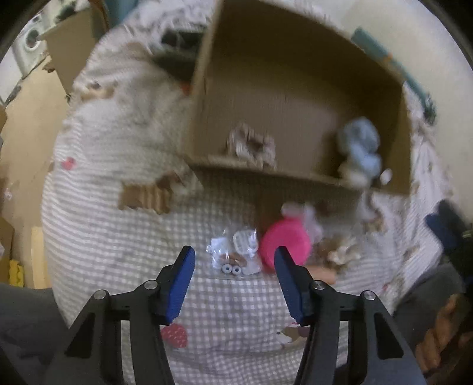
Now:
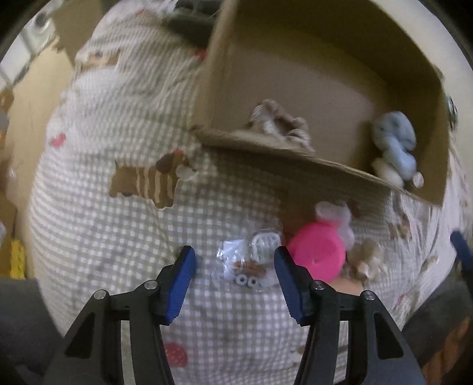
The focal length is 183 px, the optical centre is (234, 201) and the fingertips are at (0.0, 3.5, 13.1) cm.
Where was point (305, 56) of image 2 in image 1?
[273, 81]
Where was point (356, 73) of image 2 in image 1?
[320, 89]
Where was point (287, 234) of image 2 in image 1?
[261, 231]
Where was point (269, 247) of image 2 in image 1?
[247, 241]
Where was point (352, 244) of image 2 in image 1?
[320, 236]
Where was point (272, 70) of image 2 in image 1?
[244, 98]
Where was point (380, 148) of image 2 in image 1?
[343, 154]
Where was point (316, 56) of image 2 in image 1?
[283, 80]
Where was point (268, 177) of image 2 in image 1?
[244, 187]
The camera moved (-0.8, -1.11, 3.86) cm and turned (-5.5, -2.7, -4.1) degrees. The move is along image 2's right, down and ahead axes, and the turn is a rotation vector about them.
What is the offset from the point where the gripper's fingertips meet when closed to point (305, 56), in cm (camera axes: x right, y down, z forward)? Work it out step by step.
Same point in image 1: (273, 81)
Lens distortion: too large to triangulate
Depth ~ 14.5 cm
Right of the camera ~ 8.0 cm
Down from the camera ~ -16.3 cm
Offset = (right, down, depth) - fingertips = (8.0, -16.3, 14.5) - (0.0, 3.5, 13.1) = (8.0, -19.8, 1.4) cm
Between the fingers? no
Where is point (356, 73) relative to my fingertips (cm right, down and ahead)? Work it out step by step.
Same point in image 1: (320, 89)
Lens distortion: too large to triangulate
Depth ~ 15.3 cm
Right of the camera ~ 16.0 cm
Down from the camera ~ -16.8 cm
Offset = (right, down, depth) - fingertips = (16.0, -16.8, 15.3) - (0.0, 3.5, 13.1) = (16.0, -20.3, 2.2) cm
Between the fingers? no
